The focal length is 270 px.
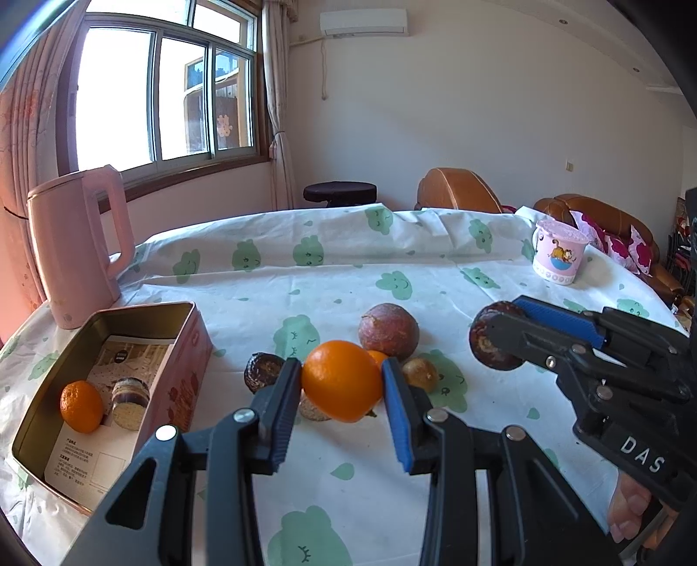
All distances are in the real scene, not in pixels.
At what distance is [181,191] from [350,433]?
153.8 cm

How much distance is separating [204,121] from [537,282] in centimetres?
196.6

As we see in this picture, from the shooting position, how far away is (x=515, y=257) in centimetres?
39.8

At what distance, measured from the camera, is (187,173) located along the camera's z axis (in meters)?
1.210

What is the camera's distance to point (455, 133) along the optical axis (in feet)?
6.343

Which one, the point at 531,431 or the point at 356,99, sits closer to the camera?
the point at 531,431

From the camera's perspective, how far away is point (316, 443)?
15.4cm

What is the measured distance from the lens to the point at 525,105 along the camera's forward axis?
1.589 m

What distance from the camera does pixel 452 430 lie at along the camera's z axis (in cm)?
6.9

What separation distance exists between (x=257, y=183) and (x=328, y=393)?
2214mm

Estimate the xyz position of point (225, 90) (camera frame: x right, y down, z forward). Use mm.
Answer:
(-887, -1599, 1439)

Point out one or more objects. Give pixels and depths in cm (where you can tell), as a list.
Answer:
- pink kettle [73,248]
- small brown fruit [420,374]: 17.8 cm
- pink cartoon cup [559,252]: 30.8 cm
- pink tin [191,348]: 18.9 cm
- stool [339,194]: 192.0 cm
- large brownish fruit [388,332]: 19.3 cm

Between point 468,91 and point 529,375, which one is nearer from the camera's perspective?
point 529,375

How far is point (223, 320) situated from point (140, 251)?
25.3 cm

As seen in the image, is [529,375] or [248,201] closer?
[529,375]

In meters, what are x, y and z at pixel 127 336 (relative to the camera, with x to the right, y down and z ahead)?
(-0.238, 0.043, 0.225)

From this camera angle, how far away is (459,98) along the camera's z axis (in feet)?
5.706

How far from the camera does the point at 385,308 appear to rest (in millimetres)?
206
